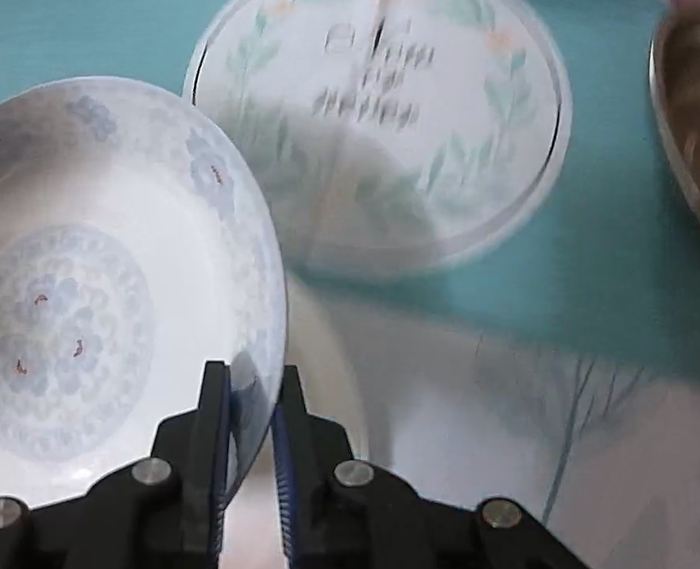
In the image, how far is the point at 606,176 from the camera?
21.0 centimetres

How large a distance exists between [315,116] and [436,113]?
6.0 cm

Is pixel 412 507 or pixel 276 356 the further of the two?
pixel 276 356

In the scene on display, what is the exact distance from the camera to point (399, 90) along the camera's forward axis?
8.96 inches

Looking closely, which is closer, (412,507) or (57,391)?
(412,507)

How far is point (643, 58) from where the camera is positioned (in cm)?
22.0

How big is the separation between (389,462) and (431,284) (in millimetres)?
77

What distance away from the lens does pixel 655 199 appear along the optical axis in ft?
0.68

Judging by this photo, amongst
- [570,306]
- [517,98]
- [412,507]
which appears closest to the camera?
[412,507]

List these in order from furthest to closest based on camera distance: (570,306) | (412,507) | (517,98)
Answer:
(517,98) → (570,306) → (412,507)

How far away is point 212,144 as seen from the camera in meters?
0.13

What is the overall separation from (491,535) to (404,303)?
144mm

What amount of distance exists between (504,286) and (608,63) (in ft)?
0.47

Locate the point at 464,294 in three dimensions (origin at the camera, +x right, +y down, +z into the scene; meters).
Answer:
(0.050, 0.005, 0.206)

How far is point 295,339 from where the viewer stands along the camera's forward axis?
189 mm

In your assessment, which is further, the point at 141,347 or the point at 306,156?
the point at 306,156

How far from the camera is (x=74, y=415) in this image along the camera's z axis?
13.5 cm

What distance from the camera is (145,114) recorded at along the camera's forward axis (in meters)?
0.14

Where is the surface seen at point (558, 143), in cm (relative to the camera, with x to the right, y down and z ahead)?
(10.5, -6.5, 21.6)

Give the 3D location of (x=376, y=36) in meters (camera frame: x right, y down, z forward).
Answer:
(0.019, -0.130, 0.235)

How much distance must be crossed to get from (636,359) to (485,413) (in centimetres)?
7.7

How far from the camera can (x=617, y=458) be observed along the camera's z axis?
0.19 m

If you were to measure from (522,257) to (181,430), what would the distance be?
0.17 m
